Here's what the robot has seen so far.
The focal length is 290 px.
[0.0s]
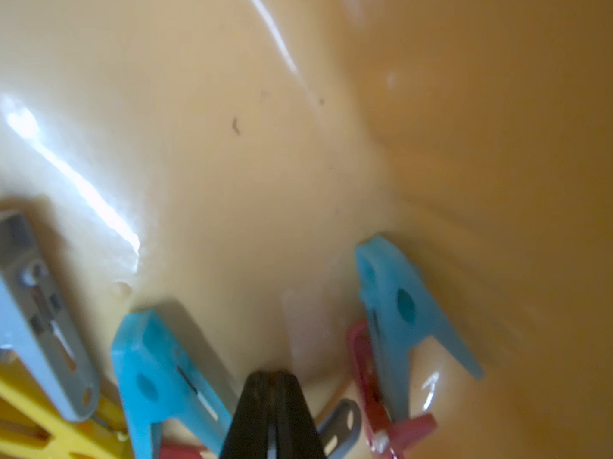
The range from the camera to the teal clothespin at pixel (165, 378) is 7.0cm.
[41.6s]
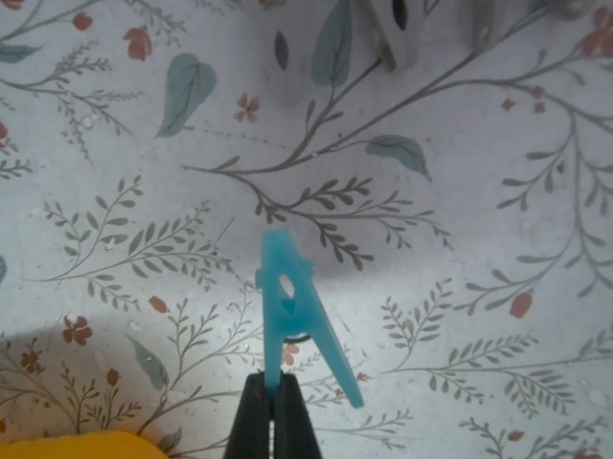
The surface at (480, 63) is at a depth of 11.2cm.
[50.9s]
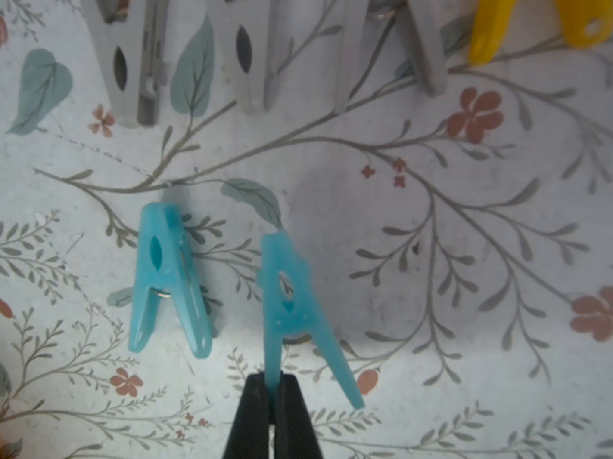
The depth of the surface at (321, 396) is 11.8cm.
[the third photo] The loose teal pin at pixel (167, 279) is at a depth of 9.7cm.
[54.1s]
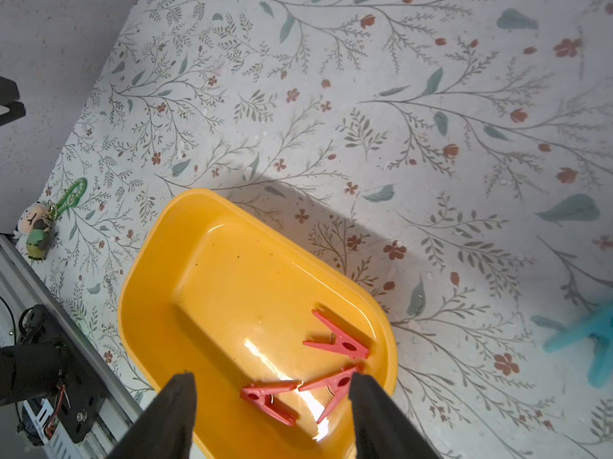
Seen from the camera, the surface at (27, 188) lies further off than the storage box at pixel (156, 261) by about 20.5cm.
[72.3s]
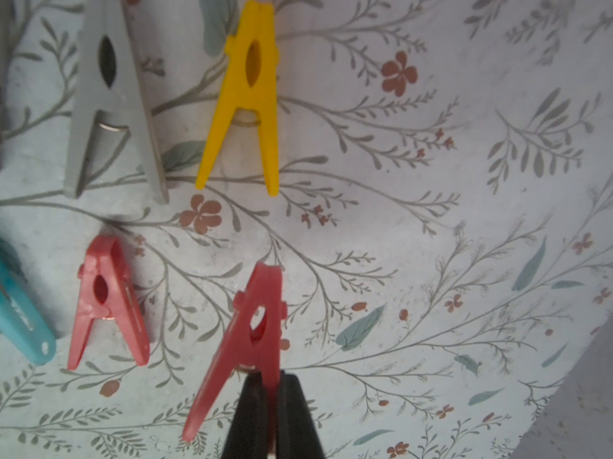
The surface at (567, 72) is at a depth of 14.0cm.
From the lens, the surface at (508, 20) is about 12.1cm away.
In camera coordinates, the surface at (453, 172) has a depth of 14.3cm.
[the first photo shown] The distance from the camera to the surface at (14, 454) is 7.2cm.
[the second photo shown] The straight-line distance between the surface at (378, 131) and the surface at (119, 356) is 15.7cm.
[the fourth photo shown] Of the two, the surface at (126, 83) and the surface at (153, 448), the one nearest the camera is the surface at (153, 448).
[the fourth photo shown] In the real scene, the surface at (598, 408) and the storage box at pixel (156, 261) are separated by 36.4cm, point to point.
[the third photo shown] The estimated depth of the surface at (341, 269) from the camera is 10.7cm.
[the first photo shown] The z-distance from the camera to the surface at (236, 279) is 7.8cm.
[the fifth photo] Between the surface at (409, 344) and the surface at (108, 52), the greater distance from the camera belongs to the surface at (409, 344).
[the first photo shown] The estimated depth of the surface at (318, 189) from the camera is 7.4cm.
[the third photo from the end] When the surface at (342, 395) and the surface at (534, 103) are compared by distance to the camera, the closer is the surface at (534, 103).
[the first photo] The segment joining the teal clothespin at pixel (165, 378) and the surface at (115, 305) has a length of 2.3cm.
